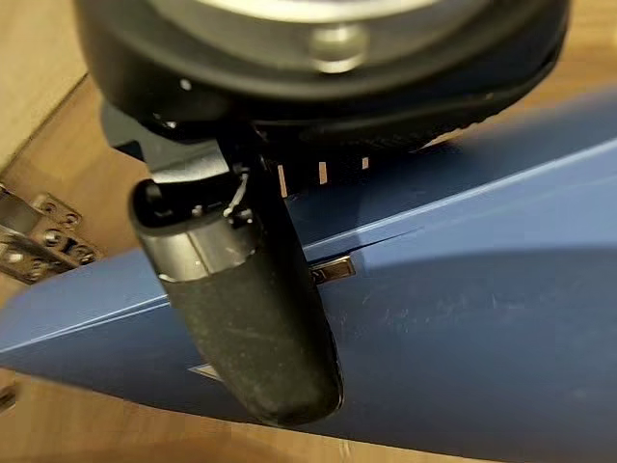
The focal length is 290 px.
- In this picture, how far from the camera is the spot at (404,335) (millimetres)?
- 99 millimetres
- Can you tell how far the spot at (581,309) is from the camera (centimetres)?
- 8.7 centimetres
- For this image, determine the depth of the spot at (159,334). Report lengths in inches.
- 4.6 inches
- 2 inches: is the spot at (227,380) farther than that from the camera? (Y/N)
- Y
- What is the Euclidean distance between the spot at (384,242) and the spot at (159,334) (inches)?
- 3.8 inches
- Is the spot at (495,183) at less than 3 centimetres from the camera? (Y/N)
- N
